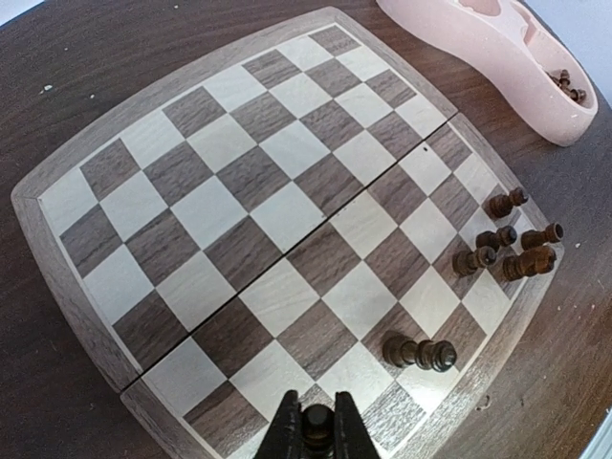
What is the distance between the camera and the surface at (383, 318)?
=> Around 16.4 cm
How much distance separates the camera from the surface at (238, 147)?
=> Around 17.4 cm
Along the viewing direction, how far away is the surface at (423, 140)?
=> Around 20.2 cm
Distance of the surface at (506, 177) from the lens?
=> Around 21.1 cm
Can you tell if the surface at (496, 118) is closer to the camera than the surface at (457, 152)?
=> No
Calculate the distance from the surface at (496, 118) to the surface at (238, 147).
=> Around 24.9 cm
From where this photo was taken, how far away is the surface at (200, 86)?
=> Around 18.2 cm
